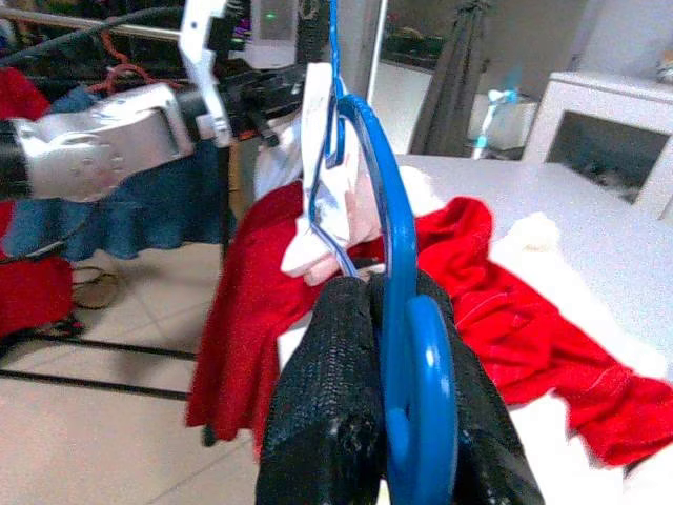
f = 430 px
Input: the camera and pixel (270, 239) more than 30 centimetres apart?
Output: Yes.
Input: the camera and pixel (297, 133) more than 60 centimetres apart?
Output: No.
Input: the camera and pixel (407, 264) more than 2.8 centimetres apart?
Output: Yes.
